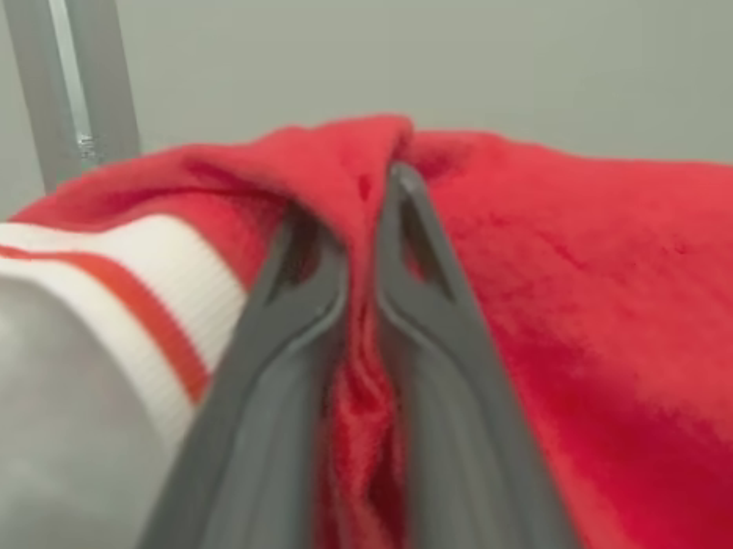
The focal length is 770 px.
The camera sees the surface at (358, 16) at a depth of 67.4cm.
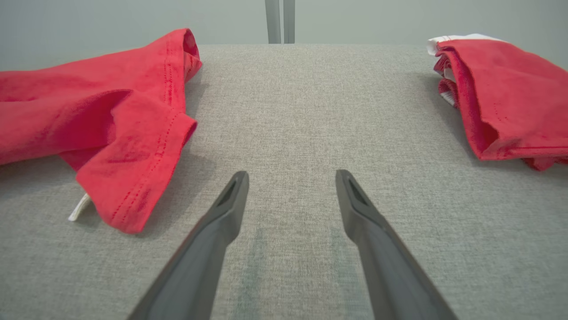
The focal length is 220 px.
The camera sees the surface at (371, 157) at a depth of 17.4cm.
